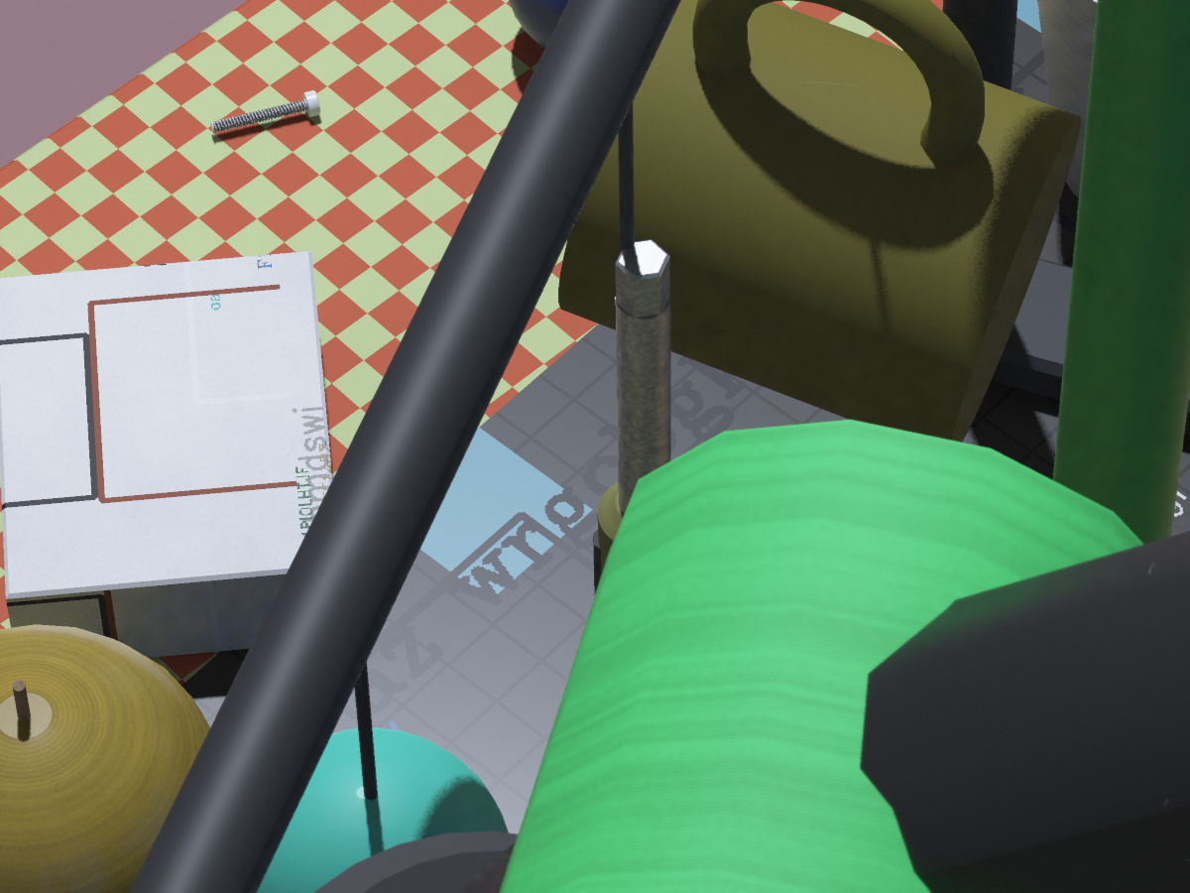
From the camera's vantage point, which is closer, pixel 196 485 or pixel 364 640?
pixel 364 640

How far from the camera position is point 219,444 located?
43.83 inches

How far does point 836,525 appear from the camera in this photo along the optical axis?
0.44 m

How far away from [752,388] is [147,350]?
13.2 centimetres

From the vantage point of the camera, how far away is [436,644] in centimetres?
111.5

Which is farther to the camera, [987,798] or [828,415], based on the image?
[828,415]

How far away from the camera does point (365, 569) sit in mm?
721

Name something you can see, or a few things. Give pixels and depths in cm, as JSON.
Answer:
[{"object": "bolt", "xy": [271, 113], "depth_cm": 120.0}]

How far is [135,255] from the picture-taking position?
1.18m

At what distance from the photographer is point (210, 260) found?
3.751 feet

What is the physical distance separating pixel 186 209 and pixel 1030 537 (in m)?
0.76

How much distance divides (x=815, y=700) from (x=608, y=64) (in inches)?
14.00

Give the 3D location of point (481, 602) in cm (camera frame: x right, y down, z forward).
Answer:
(-2.4, 3.3, 112.1)

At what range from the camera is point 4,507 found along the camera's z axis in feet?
3.62

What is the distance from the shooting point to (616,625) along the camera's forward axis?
446 millimetres

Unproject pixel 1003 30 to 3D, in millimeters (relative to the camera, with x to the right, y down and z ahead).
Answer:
(83, -85, 1079)

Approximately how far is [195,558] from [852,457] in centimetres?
66.1
